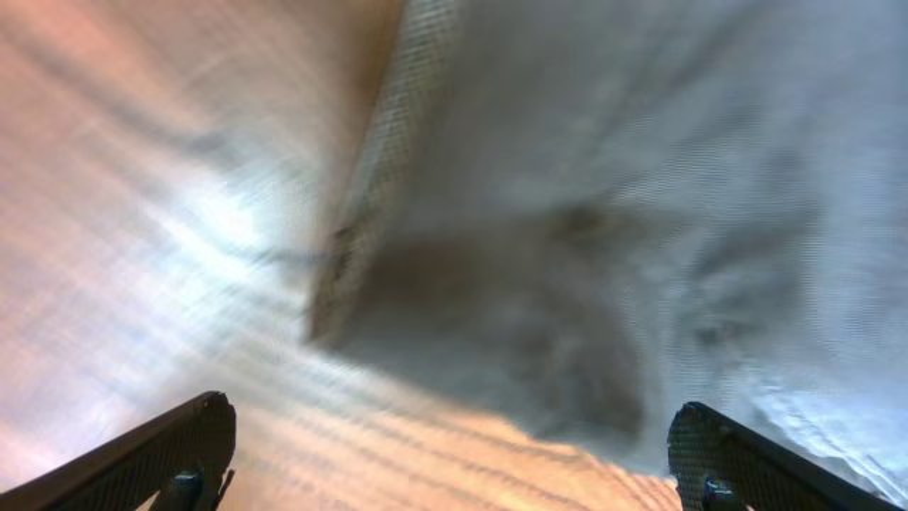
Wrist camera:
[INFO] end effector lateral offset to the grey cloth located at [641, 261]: Right 2 inches
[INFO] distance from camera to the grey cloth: 4 inches
